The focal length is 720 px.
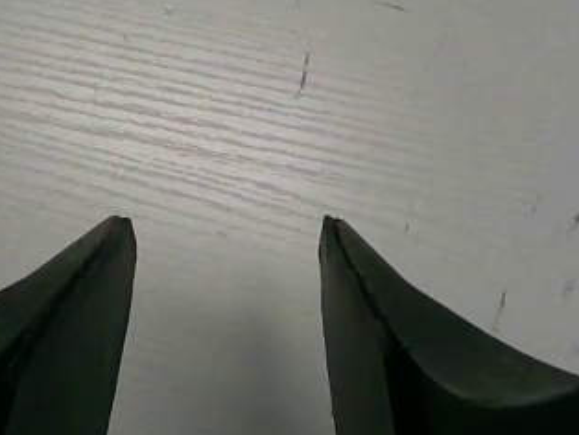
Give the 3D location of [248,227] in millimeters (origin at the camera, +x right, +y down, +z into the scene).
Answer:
(-14, 3, 242)

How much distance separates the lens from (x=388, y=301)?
102 millimetres

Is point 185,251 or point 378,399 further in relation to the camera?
point 185,251

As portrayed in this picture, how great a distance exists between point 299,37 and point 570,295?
0.414 ft

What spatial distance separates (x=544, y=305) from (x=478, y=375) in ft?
0.606

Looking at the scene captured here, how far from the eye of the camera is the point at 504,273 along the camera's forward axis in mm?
247

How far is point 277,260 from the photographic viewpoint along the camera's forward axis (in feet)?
0.795

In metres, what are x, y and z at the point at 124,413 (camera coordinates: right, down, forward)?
(-0.054, 0.063, 0.237)

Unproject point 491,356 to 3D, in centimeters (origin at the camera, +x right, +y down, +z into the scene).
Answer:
(2.2, 1.5, 8.3)

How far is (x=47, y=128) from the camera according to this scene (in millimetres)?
239

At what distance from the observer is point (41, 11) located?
0.241 meters

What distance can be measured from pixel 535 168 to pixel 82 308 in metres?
0.187

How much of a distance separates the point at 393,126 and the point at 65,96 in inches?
4.42

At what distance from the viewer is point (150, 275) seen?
0.786ft

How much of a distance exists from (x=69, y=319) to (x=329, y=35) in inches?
6.82

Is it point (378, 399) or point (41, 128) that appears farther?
point (41, 128)

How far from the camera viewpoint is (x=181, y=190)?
0.241 m

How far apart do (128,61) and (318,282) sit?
99mm

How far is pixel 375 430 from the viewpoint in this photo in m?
0.088

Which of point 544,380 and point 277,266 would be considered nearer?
point 544,380

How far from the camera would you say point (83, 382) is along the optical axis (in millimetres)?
108
